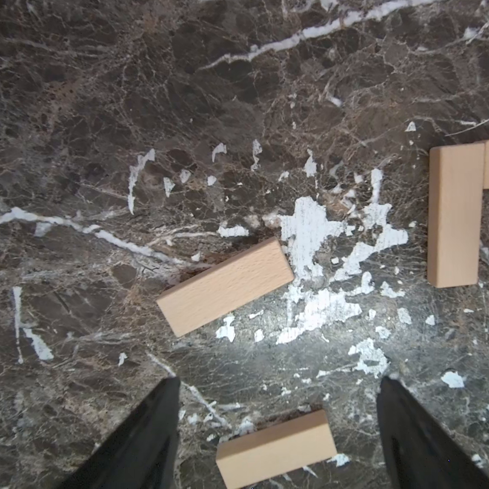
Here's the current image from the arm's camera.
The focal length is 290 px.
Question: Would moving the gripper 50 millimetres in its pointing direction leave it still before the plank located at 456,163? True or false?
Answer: true

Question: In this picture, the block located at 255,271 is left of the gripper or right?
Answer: left

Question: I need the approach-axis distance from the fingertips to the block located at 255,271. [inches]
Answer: 3.8 inches

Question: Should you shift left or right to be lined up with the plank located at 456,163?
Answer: right

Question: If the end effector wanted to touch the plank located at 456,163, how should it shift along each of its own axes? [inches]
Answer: right by 4.5 inches, up by 1.7 inches, forward by 4.7 inches

